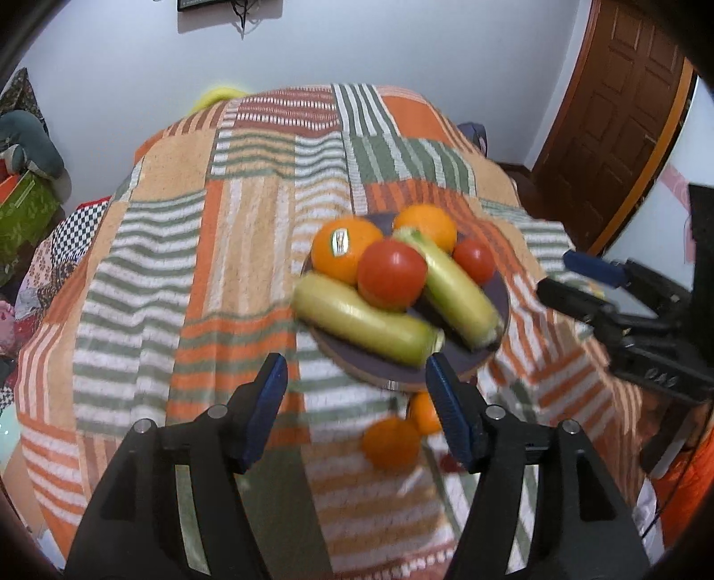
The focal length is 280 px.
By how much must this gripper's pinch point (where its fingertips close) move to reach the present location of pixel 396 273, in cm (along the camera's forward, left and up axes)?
(4.0, -2.5, 4.4)

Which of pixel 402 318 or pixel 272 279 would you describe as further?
pixel 272 279

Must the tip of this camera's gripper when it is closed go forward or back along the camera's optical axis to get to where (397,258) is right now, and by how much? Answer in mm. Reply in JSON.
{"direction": "forward", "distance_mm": 41}

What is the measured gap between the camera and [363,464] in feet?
0.516

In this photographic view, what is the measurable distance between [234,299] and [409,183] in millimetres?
259

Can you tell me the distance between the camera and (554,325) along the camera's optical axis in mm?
239

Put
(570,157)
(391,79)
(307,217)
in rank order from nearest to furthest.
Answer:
(307,217), (391,79), (570,157)

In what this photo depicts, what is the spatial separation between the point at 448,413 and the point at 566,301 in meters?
0.101

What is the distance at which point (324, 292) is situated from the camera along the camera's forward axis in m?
0.194

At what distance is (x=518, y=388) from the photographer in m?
0.194

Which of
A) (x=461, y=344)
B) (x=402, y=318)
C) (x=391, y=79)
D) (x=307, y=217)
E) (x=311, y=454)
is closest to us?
(x=311, y=454)

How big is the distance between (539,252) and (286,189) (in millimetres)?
345

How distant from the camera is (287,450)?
0.510 feet

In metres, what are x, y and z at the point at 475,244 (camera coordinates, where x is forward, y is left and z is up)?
(0.235, -0.108, 0.040)

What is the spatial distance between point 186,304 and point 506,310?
0.300m

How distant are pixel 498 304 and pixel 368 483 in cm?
18.9

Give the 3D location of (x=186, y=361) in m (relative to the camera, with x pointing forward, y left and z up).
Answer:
(0.187, 0.141, -0.060)

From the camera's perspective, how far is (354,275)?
21.1 cm

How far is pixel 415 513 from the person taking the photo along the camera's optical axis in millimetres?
134

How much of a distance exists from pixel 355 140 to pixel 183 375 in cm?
39.4

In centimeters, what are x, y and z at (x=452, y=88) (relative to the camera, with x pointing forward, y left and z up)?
(111.8, -50.7, 106.8)

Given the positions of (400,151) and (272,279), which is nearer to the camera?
(272,279)

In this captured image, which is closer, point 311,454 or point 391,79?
point 311,454

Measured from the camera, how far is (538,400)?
0.186 meters

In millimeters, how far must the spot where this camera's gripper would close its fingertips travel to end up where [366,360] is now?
71

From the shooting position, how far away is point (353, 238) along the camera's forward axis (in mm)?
212

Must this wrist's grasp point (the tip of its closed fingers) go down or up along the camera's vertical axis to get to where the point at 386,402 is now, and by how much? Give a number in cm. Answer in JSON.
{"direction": "down", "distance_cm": 5.1}
